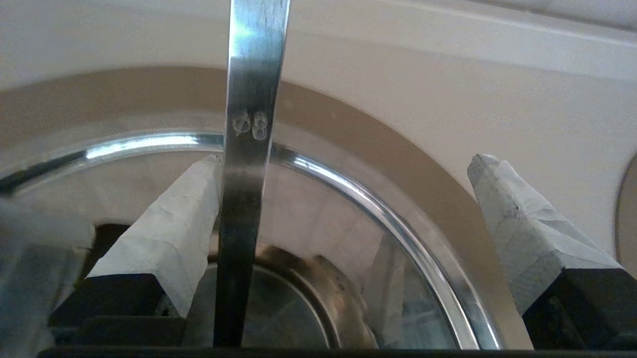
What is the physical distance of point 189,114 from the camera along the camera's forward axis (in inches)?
6.22
